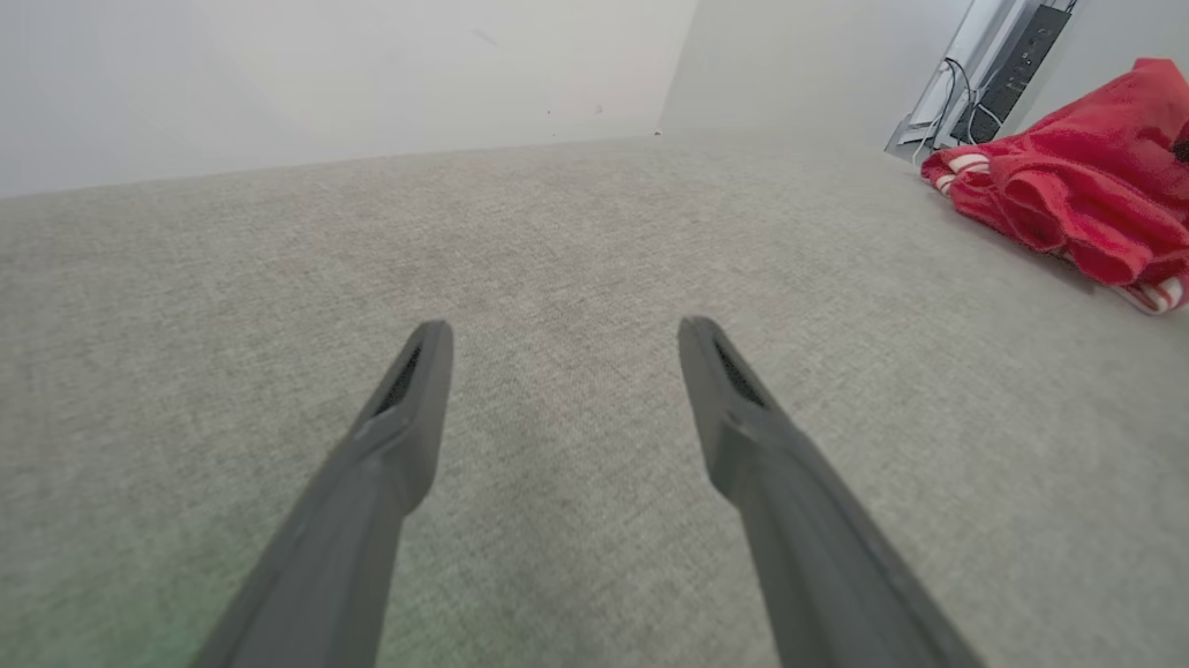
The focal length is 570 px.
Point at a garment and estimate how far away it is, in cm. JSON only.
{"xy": [1090, 174], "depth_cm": 32.3}
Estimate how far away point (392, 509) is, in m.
0.075
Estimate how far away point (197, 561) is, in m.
0.093
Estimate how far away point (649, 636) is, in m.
0.100
